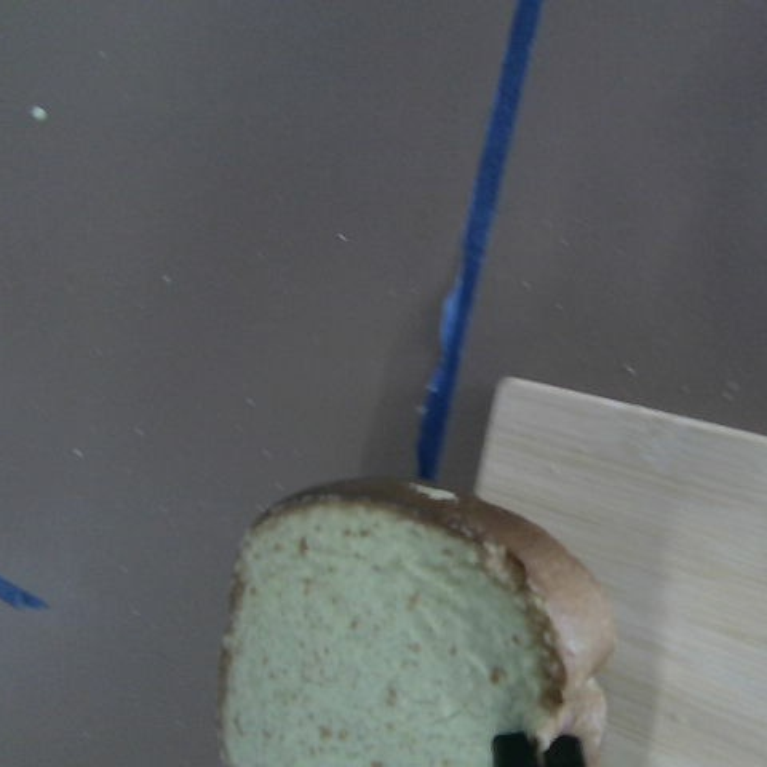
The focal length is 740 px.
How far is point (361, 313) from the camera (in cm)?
25.7
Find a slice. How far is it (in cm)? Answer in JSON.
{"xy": [414, 623], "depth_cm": 15.2}
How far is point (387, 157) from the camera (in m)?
0.257
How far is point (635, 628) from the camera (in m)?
0.201
